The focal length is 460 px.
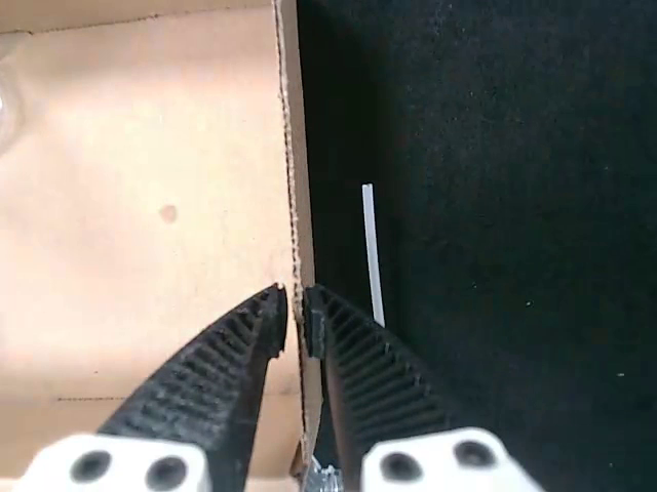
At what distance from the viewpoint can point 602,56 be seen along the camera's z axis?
15.4 cm

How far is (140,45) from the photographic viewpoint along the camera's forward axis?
178 mm

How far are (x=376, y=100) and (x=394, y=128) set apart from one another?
12 mm

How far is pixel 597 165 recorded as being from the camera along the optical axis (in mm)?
155

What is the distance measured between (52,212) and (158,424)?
0.446 feet

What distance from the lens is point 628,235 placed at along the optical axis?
15.5 centimetres

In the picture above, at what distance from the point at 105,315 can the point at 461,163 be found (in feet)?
0.483

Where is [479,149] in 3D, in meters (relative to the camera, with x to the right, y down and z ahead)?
(0.054, -0.031, 0.159)

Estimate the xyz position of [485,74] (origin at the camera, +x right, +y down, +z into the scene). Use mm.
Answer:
(55, -56, 158)

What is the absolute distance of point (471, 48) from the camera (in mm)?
158

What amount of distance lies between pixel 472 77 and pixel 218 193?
3.95 inches

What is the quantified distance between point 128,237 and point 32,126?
59 millimetres

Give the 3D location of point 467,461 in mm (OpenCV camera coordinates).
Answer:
(24, 36, 76)

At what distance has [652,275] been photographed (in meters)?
0.154

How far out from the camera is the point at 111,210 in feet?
0.603

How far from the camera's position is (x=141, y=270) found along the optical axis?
184 millimetres

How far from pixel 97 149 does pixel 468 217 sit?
0.143m

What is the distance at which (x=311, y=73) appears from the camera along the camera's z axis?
0.541ft
